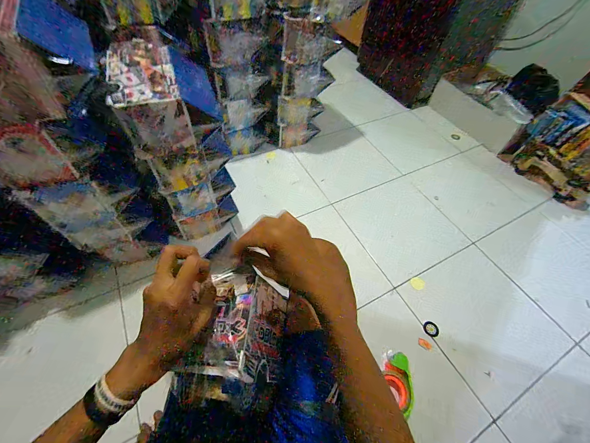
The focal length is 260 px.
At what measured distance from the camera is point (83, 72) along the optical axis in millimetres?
494

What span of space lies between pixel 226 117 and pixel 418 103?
3.449ft

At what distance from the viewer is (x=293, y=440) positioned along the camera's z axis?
34.3 cm

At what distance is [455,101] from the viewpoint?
1456 millimetres

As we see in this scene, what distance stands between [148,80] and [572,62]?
1692 millimetres

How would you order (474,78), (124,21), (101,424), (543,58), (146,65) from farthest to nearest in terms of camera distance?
(474,78) → (543,58) → (124,21) → (146,65) → (101,424)

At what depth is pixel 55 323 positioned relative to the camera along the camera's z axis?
0.680 meters

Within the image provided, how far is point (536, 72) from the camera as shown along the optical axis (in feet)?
4.055

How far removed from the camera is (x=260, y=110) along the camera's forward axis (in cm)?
102.2

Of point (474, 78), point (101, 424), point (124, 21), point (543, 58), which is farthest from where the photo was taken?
point (474, 78)

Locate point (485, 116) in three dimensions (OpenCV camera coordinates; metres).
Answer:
(1.034, -0.573, 1.391)

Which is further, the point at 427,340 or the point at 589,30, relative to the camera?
the point at 589,30

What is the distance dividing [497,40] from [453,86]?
26.8 centimetres

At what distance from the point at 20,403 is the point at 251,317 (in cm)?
76.5

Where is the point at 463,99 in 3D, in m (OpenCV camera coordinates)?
(0.940, -0.681, 1.430)

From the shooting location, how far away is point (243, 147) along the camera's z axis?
1.102 metres

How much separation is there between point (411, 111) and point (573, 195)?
0.789 meters

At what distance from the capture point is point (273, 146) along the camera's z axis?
1154mm

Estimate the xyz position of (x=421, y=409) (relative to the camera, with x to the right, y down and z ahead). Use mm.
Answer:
(358, 533, 726)

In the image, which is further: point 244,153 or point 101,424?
point 244,153

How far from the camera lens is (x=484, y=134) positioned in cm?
135.6

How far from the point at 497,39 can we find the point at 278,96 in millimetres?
1264
